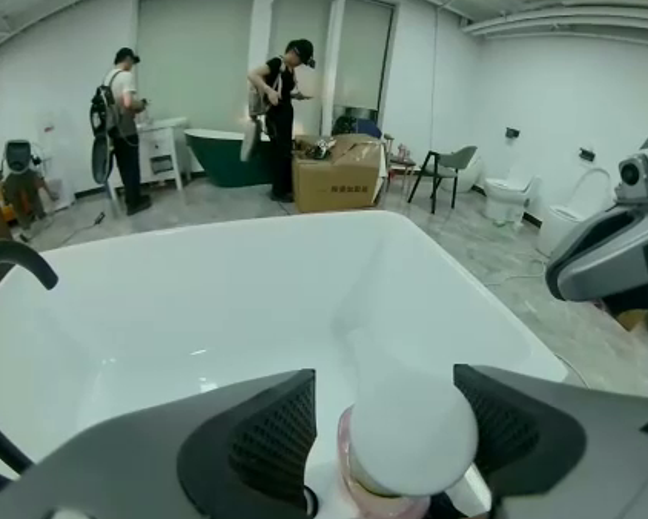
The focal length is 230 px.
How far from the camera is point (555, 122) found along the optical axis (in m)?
1.613

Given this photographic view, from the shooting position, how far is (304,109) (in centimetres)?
294.7

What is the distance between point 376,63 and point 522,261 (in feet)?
10.661

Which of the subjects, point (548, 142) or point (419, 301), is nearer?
point (419, 301)

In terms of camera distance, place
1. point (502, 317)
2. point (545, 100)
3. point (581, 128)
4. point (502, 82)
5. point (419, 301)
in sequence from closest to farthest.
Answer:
point (502, 317) → point (419, 301) → point (581, 128) → point (545, 100) → point (502, 82)

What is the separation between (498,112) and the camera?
7.813ft

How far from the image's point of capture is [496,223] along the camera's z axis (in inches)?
83.32

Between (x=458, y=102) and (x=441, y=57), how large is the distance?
75.7 centimetres

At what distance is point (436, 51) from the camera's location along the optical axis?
95.71 inches

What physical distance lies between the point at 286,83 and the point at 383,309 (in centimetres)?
198.3

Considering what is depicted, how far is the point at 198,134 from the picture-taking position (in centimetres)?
232.4

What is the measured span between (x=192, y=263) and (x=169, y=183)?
2.869 meters

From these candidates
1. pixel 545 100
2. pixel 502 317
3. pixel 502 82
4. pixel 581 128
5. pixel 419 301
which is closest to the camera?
pixel 502 317

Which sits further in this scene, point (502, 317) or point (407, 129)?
point (407, 129)

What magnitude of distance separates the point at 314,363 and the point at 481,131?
12.818 feet

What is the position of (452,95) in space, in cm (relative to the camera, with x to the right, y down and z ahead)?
(187.8, -262.0, 279.6)

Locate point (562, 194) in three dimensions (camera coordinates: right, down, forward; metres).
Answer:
(2.678, -0.779, 1.715)

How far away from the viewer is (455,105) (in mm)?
2873

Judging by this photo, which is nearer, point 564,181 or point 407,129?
point 564,181

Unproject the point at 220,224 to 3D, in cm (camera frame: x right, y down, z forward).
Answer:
(-32.7, -10.6, 72.4)

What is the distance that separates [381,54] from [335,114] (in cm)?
112.8

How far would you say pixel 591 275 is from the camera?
0.082 metres

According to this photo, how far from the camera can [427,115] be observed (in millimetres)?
2989
